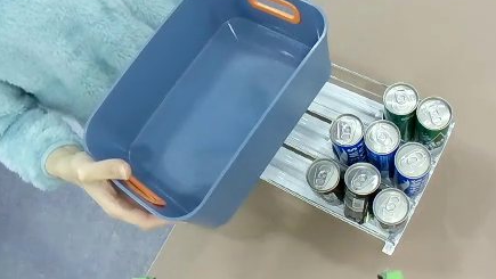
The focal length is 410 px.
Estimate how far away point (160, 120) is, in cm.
59.6
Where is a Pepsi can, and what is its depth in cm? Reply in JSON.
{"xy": [347, 129], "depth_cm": 58.4}
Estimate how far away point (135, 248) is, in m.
1.782
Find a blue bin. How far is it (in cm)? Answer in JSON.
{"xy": [200, 114], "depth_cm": 58.3}
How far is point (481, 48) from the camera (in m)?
0.698
